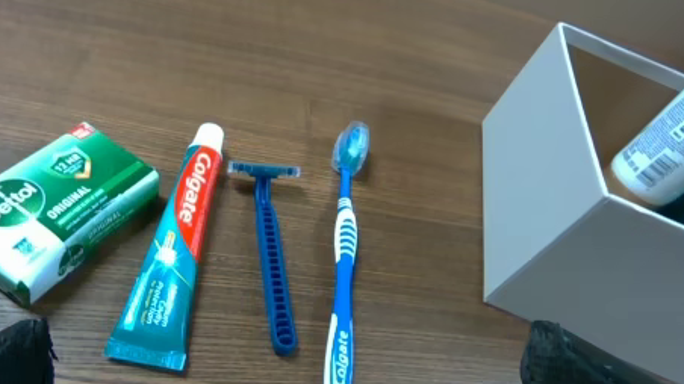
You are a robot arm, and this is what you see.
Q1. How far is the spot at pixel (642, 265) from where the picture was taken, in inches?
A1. 10.2

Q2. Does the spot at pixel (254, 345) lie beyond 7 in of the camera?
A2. yes

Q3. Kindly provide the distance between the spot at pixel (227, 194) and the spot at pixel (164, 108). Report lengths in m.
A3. 0.081

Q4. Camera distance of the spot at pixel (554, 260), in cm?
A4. 27.2

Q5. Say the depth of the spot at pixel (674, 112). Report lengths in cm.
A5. 35.7

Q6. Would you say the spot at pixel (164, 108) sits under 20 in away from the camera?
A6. yes

